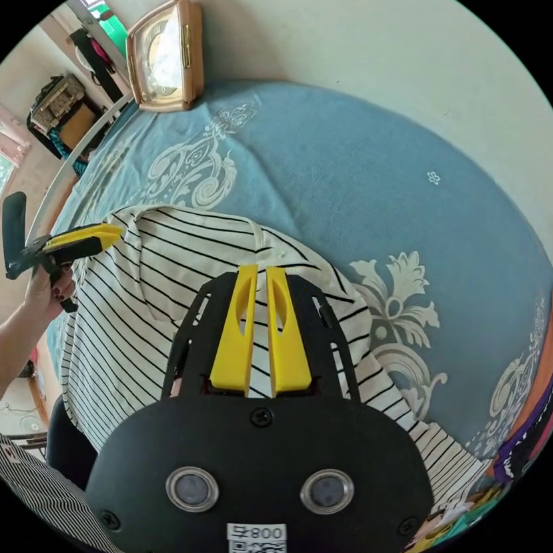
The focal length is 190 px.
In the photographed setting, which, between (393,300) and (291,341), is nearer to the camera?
(291,341)

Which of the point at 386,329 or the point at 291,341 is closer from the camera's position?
the point at 291,341

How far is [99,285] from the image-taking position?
28.0 cm

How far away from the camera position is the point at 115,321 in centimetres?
25.6

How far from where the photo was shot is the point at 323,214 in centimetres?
24.0

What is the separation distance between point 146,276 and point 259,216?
0.214 metres

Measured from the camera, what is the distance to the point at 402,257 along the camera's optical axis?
21.2 cm

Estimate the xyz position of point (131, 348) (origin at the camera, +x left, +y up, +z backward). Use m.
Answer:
(0.242, -0.124, -0.241)

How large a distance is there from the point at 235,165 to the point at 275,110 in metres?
0.175

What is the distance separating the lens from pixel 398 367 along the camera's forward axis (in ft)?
0.620

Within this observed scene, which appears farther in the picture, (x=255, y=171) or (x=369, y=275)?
(x=255, y=171)

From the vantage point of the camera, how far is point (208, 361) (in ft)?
0.208

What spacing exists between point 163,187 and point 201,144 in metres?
0.124

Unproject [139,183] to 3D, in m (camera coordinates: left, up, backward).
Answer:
(0.319, 0.220, -0.332)

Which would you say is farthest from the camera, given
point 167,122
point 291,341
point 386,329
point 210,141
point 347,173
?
point 167,122

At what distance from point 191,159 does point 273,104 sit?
0.720 ft

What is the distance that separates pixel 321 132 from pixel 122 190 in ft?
1.585

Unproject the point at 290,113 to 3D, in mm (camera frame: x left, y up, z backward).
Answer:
(-36, 330, -293)

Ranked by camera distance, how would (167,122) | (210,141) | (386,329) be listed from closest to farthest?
(386,329) → (210,141) → (167,122)

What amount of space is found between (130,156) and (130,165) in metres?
0.055

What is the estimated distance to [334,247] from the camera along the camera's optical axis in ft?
0.753

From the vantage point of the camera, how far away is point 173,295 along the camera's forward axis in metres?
0.252

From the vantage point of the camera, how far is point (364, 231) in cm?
22.7
